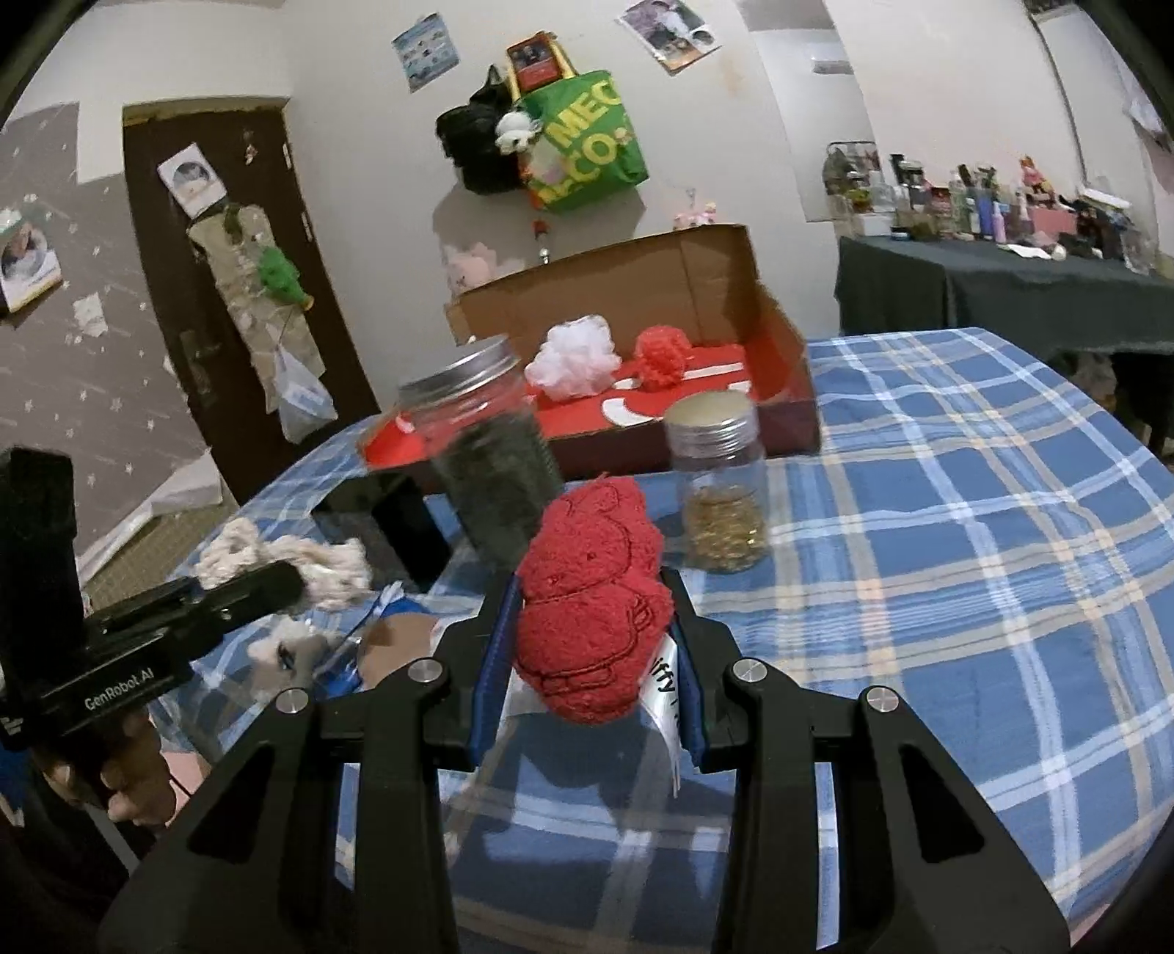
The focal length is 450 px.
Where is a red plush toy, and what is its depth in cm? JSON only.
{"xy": [596, 610], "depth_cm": 9.5}
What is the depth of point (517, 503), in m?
0.205
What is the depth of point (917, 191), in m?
0.761
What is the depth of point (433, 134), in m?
1.172
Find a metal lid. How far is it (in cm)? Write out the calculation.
Location: (478, 362)
Edge pixels: (400, 402), (510, 345)
Span in the image = √((510 − 400)² + (402 − 345)²) = 124 px
Real span ≈ 5.3 cm
Distance from the camera = focal length × real span ÷ span in the image = 450 × 5.3 ÷ 124 = 19.2 cm
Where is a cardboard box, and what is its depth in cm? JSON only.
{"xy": [695, 279], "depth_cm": 45.8}
